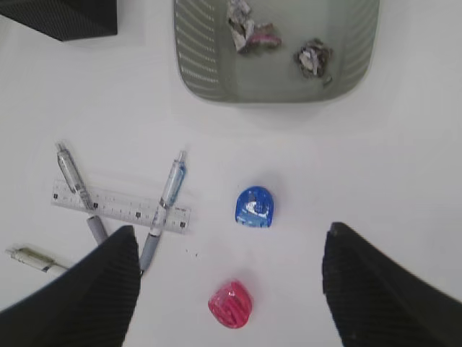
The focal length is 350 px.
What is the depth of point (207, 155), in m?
0.373
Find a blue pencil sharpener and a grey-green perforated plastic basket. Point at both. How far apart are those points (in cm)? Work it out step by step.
Blue pencil sharpener: at (255, 205), depth: about 34.3 cm
Grey-green perforated plastic basket: at (221, 75), depth: about 36.4 cm
Difference in the image plane: about 13.5 cm
Depth difference = 36.4 - 34.3 = 2.1 cm
Straight-line distance = sqrt(difference in the image plane^2 + depth difference^2) = sqrt(13.5^2 + 2.1^2) = 13.7 cm
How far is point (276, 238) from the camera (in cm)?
35.9
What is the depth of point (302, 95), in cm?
34.8
